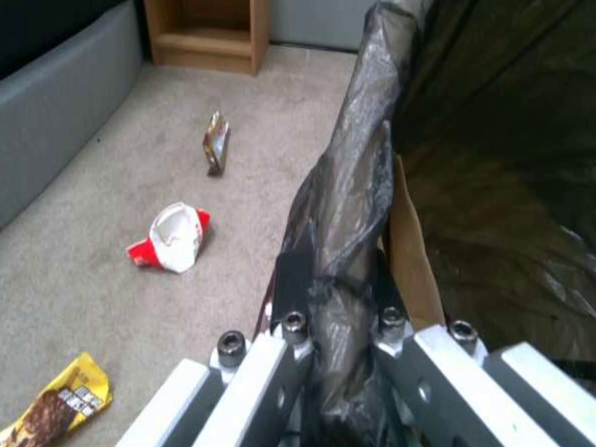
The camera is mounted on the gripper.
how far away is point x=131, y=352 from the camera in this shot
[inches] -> 20.4 in.
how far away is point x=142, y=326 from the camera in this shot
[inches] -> 21.6 in.
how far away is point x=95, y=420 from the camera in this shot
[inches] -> 17.6 in.
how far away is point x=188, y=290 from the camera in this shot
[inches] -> 23.9 in.
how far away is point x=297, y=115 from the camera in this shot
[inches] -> 42.7 in.
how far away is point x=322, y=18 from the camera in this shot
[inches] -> 56.5 in.
